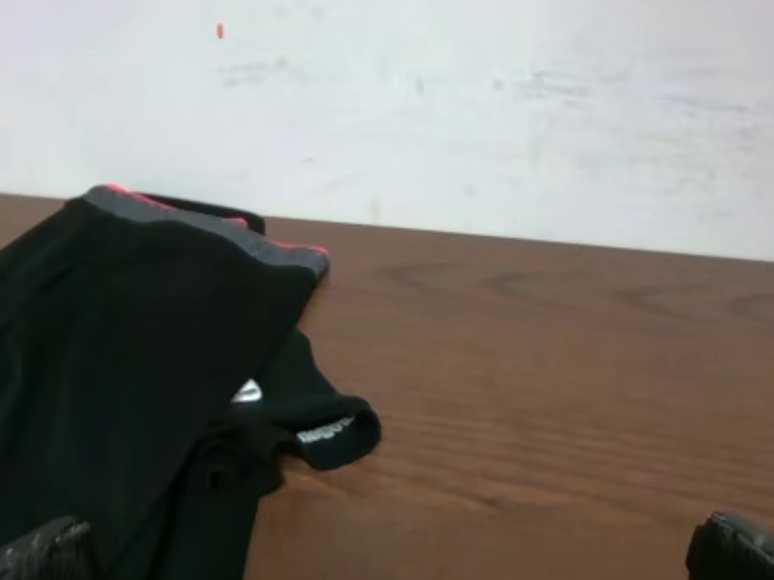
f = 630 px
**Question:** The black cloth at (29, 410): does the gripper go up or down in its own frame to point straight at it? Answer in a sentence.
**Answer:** To aim directly at the black cloth at (29, 410), the end effector must shift, in its own frame, down.

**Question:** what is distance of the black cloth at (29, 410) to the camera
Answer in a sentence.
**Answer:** The camera sees the black cloth at (29, 410) at a depth of 314 mm.

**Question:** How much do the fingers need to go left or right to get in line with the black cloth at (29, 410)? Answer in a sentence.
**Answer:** Compared with the fingertips, the black cloth at (29, 410) sits off to the side by 185 mm left.

